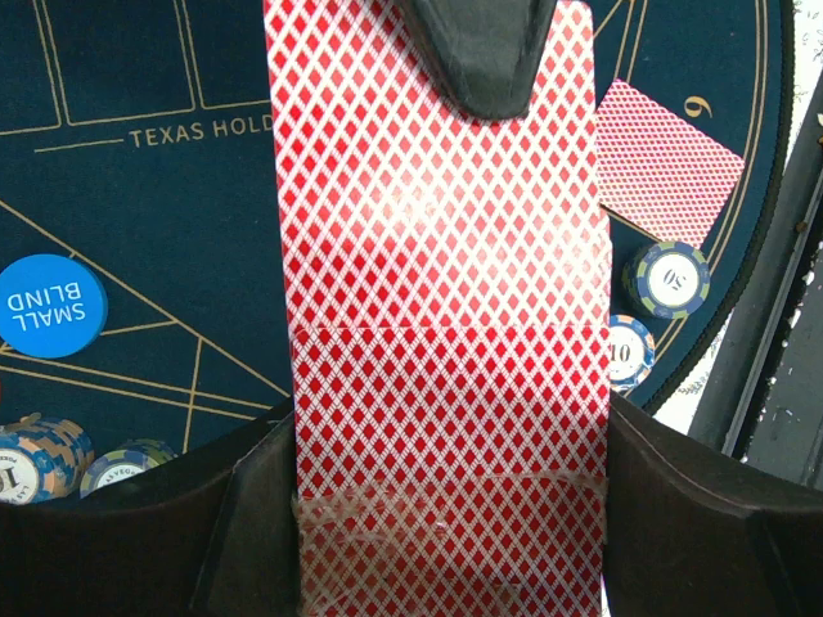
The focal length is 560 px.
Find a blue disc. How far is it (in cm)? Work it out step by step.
Location: (48, 298)
Edges: (48, 255), (48, 357)
Size in the image = 357 - 255 = 102 px
Actual size ≈ 4.9 cm
Distance from the camera = focal length · actual size / size in the image = 560 · 4.9 / 102 = 26.9 cm
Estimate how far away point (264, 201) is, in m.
0.28
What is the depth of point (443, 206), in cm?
10.3
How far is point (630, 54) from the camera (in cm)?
29.8
